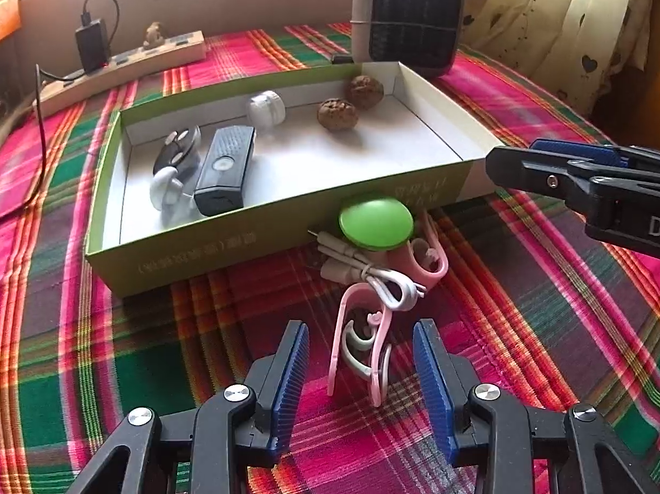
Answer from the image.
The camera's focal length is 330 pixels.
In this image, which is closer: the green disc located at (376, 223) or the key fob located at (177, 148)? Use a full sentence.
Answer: Out of the green disc located at (376, 223) and the key fob located at (177, 148), closest to the camera is the green disc.
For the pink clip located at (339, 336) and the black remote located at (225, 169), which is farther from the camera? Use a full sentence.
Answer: In this photo, of the pink clip located at (339, 336) and the black remote located at (225, 169), the more distant one is the black remote.
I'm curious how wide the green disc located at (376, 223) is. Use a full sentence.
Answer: Width-wise, the green disc located at (376, 223) comes in at 33 mm.
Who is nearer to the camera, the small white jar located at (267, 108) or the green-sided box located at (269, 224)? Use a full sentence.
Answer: Of the small white jar located at (267, 108) and the green-sided box located at (269, 224), the one in front from the camera's view is the green-sided box.
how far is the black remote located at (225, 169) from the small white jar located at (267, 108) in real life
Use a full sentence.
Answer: In the real scene, the small white jar located at (267, 108) and the black remote located at (225, 169) are separated by 73 mm, point to point.
